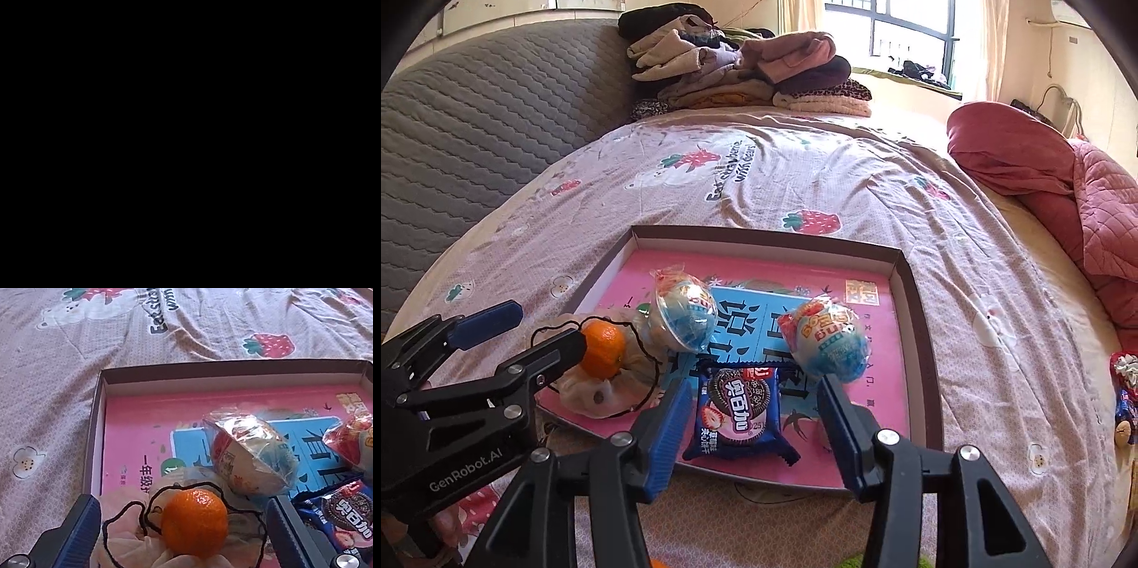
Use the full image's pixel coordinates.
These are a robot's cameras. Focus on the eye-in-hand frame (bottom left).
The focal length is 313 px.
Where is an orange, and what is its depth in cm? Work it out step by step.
Location: (194, 521)
Edge pixels: (159, 524), (228, 524)
Size in pixels = 228 − 159 = 69 px
Physical size ≈ 3.8 cm
Distance = focal length × physical size ÷ size in pixels = 313 × 3.8 ÷ 69 = 17.2 cm
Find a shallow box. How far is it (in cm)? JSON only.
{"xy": [97, 476], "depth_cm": 22.5}
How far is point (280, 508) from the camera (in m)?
0.106
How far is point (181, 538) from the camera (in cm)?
16.0
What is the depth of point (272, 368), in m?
0.312
